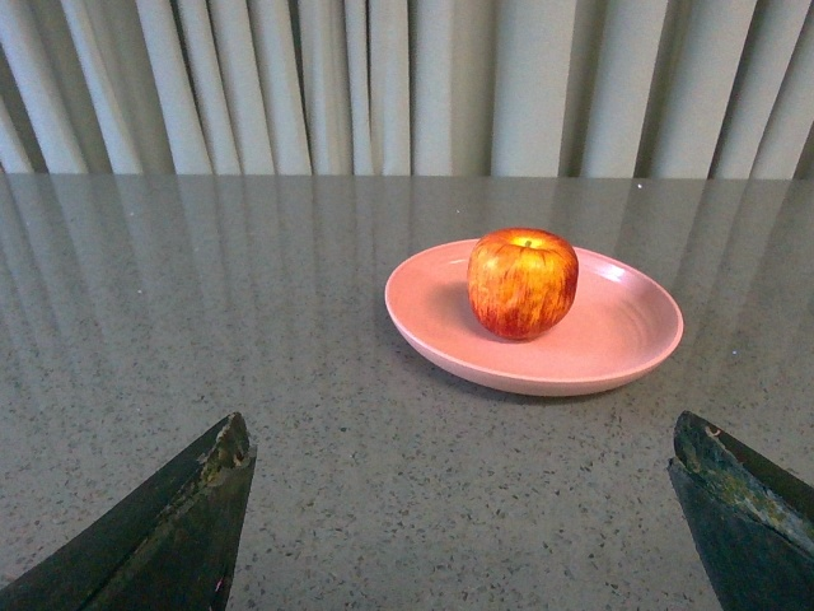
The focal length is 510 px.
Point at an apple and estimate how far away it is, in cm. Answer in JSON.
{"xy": [524, 283], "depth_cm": 29.5}
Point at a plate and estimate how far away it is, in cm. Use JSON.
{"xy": [623, 332], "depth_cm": 33.7}
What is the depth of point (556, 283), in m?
0.296
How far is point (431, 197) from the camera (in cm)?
62.6
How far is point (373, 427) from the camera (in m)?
0.265
